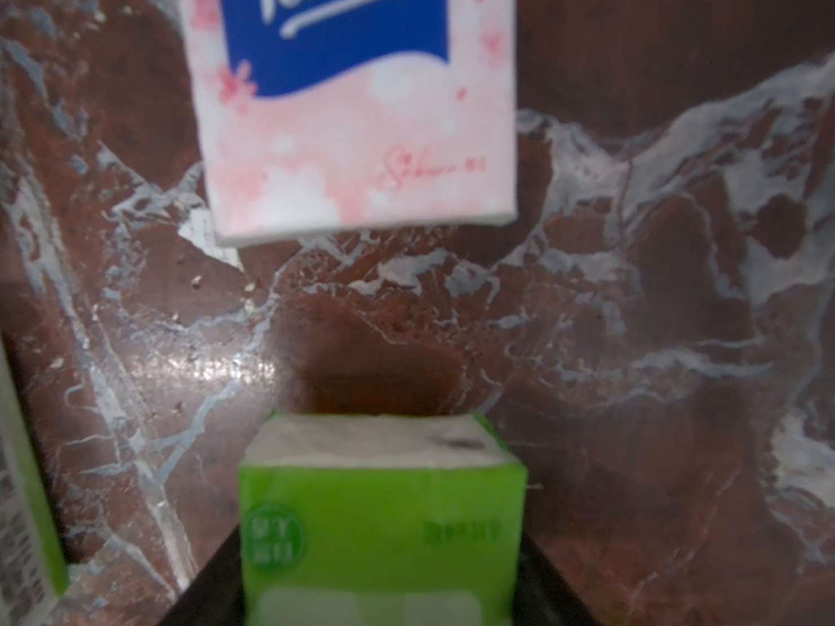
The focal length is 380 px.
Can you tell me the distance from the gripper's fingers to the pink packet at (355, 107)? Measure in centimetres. approximately 8.7 cm
